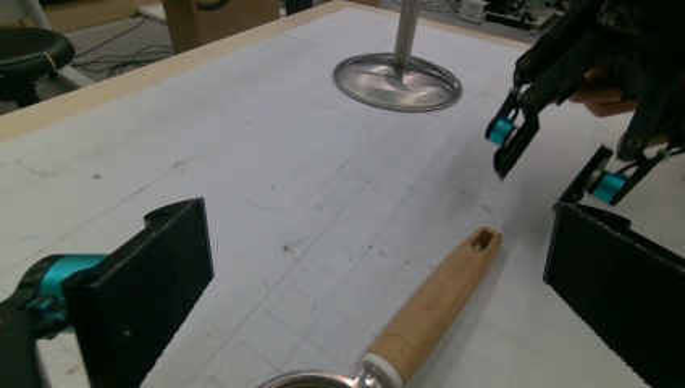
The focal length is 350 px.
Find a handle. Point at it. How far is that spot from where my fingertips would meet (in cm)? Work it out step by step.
Where the fingertips would meet: at (372, 217), depth: about 11.4 cm
Handle: at (403, 346), depth: about 15.5 cm
Ahead = object depth - fingertip depth = 15.5 - 11.4 = 4.1 cm
Right of the fingertips: about 1.7 cm
Down from the fingertips: about 6.0 cm
Distance = sqrt(ahead^2 + right^2 + down^2) = sqrt(4.1^2 + 1.7^2 + 6.0^2) = 7.5 cm
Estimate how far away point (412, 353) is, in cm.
15.5
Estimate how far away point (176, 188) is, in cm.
24.7
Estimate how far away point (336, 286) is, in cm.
19.8
